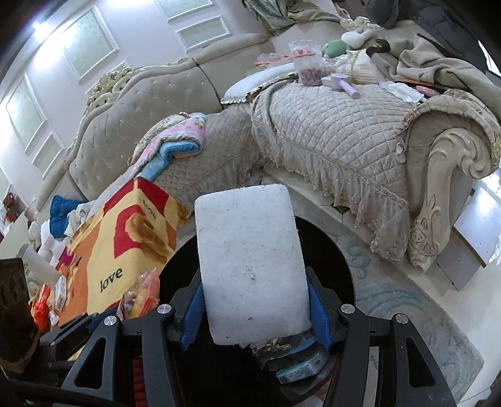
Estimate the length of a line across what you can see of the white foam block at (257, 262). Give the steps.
Real size ≈ 5.5 cm
Opposite edges: (200, 272), (302, 256)
Apparent size = sqrt((302 - 200)^2 + (272 - 256)^2) = 103 px
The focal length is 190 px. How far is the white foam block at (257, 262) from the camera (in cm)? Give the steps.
Distance from the camera = focal length * real size / apparent size = 190 * 5.5 / 103 = 10.1 cm
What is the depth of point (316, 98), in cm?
59.0
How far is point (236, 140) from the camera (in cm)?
99.6
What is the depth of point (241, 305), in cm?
9.3
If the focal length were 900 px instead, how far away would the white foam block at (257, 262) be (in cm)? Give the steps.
Distance from the camera = focal length * real size / apparent size = 900 * 5.5 / 103 = 48.1 cm
